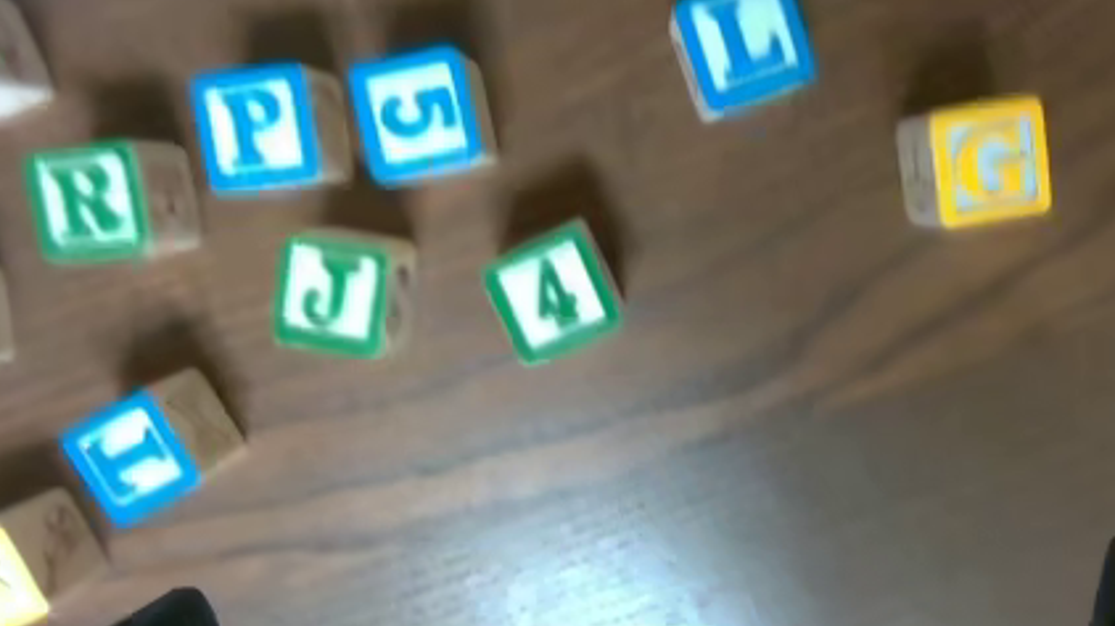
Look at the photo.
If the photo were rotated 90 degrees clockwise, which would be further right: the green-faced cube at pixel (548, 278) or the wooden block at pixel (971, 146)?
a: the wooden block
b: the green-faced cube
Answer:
a: the wooden block
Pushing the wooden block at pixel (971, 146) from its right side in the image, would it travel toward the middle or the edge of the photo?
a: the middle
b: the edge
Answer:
a: the middle
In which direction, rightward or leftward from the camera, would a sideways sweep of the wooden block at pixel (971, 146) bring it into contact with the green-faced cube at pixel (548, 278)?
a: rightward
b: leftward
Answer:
b: leftward
